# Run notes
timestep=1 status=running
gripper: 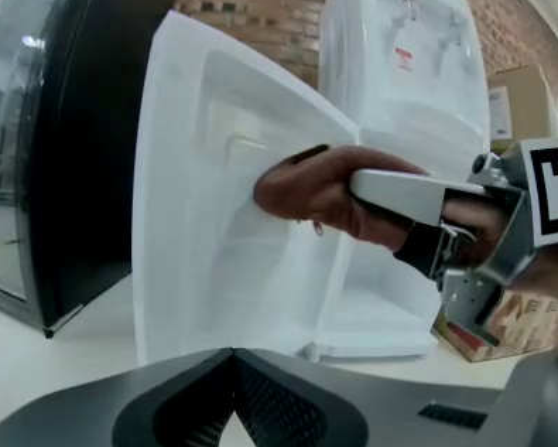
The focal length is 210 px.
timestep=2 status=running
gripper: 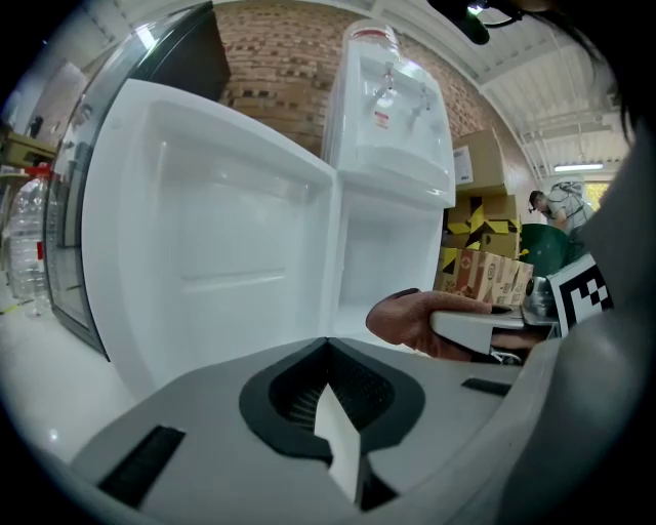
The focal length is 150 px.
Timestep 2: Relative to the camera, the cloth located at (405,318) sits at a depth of 171 millimetres.
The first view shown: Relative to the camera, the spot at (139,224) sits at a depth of 112 millimetres.
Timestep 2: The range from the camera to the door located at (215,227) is 141 millimetres.
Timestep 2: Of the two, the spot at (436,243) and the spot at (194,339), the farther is the spot at (436,243).
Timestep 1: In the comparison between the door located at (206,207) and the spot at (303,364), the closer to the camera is the spot at (303,364).
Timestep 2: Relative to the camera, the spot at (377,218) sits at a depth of 430 millimetres.
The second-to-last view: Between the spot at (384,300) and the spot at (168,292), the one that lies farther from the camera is the spot at (384,300).
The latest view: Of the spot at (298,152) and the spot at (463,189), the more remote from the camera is the spot at (463,189).
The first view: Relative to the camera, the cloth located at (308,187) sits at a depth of 190 millimetres.
